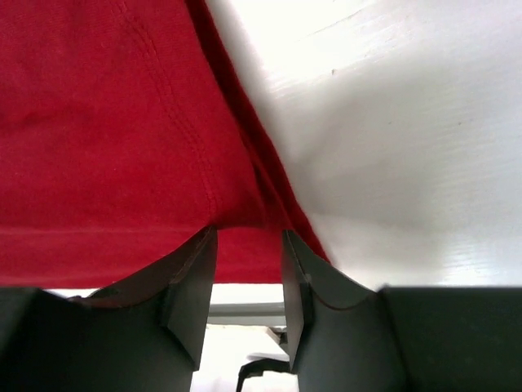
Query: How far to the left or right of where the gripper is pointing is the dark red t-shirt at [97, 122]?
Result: Left by 6.6cm.
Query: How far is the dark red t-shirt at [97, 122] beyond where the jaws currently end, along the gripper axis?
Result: About 3.4cm.
